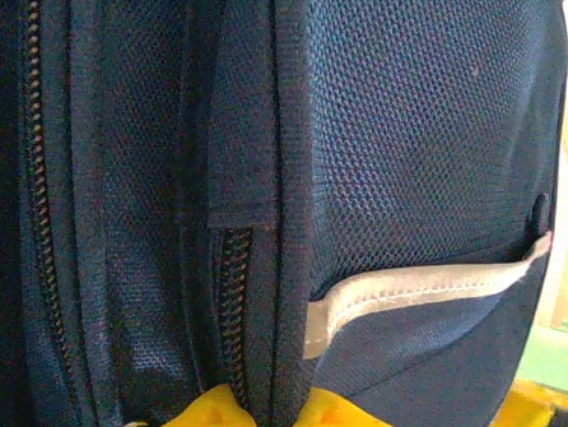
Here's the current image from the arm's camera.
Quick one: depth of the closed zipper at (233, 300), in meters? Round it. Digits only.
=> 0.08
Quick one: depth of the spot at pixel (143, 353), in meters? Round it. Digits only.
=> 0.10
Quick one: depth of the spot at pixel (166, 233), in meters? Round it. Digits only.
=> 0.10
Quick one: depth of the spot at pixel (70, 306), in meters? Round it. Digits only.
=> 0.10
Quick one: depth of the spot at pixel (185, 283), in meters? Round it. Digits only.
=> 0.10
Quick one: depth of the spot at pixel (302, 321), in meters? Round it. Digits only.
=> 0.08
